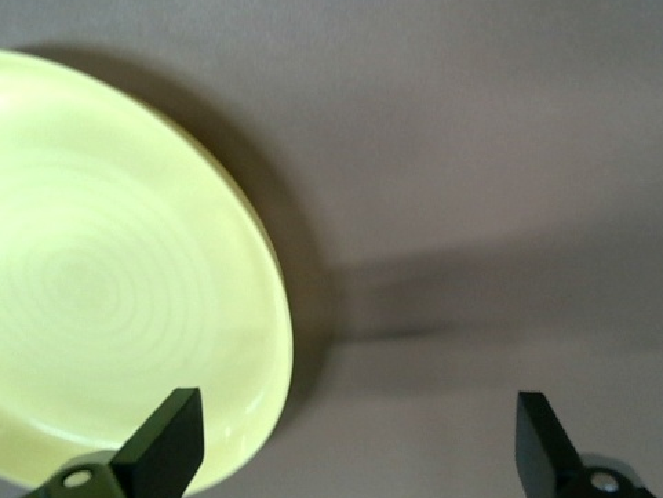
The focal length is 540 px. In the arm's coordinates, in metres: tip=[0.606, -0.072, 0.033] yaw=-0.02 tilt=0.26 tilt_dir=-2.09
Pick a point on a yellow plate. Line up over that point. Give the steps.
Yellow plate: at (94, 277)
Spot straight below the gripper: (382, 337)
Offset right in the picture ≈ -0.108 m
Offset up in the picture ≈ 0.022 m
Picture right, in the arm's axes = (cos(yaw), sin(yaw)) = (cos(-0.02), sin(-0.02)) = (1.000, -0.020)
Picture up, in the arm's axes = (-sin(yaw), cos(yaw)) = (0.020, 1.000)
Move = offset right × picture right + offset up × picture up = -0.108 × (1.000, -0.020) + 0.022 × (0.020, 1.000) = (-0.108, 0.024) m
Goal = tip + move = (0.606, -0.072) + (-0.108, 0.024) = (0.498, -0.048) m
Length of the move = √((-0.108)² + 0.024²) = 0.111 m
Lined up before the move (within 0.02 m)? 0.111 ≥ 0.02, so no
